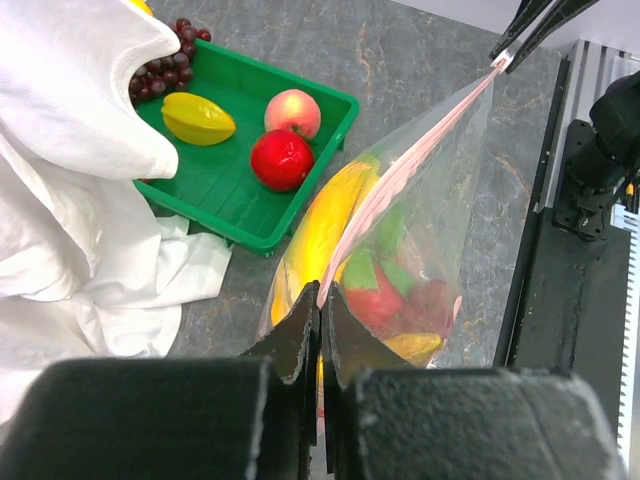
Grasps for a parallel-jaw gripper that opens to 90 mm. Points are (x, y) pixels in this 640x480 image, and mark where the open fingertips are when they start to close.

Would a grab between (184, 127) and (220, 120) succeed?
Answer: No

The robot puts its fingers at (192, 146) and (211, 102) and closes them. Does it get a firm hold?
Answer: Yes

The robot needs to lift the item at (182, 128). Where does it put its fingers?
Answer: [[169, 133], [235, 114]]

